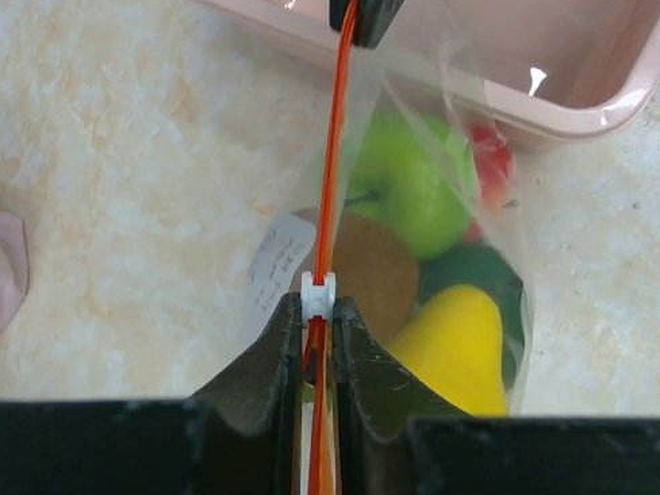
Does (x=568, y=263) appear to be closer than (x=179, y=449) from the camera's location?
No

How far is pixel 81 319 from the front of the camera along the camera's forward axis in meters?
0.464

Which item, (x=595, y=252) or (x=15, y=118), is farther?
(x=15, y=118)

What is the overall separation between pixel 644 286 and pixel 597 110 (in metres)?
0.173

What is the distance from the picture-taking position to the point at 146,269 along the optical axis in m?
0.451

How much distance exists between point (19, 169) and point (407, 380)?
518mm

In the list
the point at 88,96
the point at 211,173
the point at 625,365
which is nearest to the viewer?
the point at 625,365

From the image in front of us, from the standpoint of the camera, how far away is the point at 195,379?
43.2 cm

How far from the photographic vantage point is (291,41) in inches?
11.21

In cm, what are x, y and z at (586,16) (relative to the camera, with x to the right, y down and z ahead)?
(18.0, -16.2, 37.1)

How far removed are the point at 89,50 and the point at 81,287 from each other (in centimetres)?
22.0

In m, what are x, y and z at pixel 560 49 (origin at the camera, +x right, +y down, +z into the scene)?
(0.163, -0.141, 0.375)

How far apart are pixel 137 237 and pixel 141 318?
0.070 m

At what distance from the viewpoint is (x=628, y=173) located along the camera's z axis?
1.182ft

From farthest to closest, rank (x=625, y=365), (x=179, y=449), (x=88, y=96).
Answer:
(x=88, y=96)
(x=625, y=365)
(x=179, y=449)

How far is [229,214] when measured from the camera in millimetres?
434

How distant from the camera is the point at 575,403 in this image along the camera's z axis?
0.359 meters

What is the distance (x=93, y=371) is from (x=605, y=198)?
0.430m

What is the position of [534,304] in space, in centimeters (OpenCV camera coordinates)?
(14.2, 4.0, 37.0)

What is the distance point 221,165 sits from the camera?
17.32 inches

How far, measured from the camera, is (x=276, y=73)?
0.432 meters

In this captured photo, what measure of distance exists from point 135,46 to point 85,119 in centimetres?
8.1
